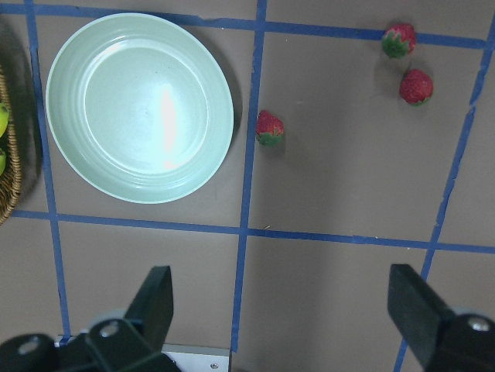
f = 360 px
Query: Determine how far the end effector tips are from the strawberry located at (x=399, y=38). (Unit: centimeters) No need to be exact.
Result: approximately 29 cm
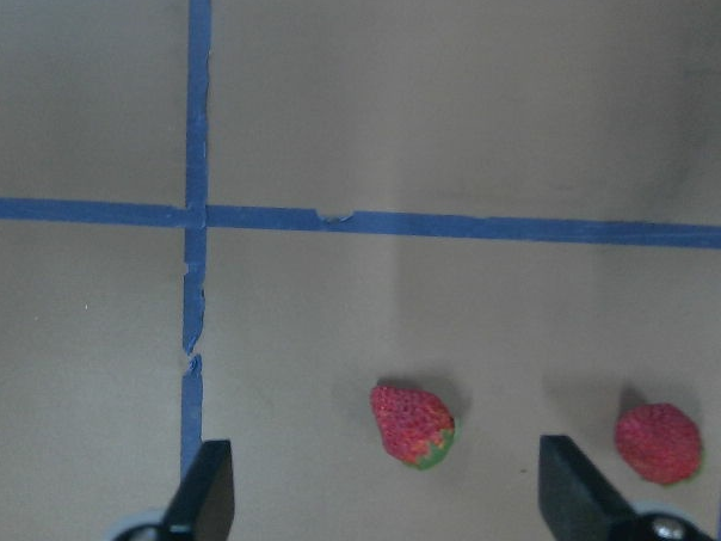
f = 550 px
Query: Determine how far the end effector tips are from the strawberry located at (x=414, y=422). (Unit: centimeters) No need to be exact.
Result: approximately 7 cm
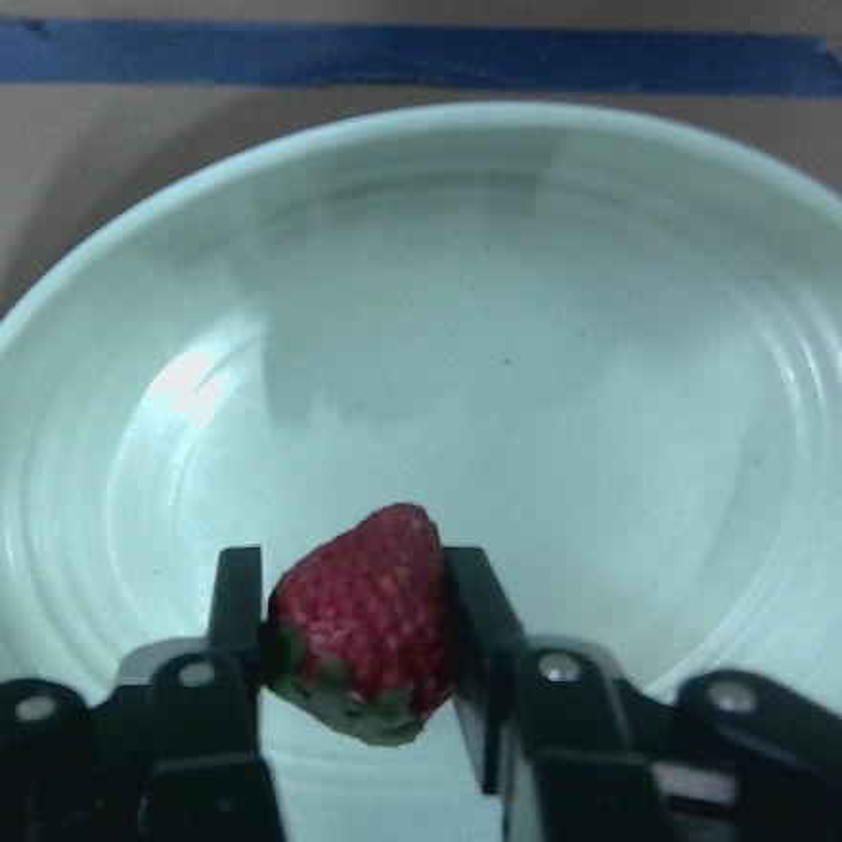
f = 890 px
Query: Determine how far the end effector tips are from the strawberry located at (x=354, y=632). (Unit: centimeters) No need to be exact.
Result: approximately 3 cm
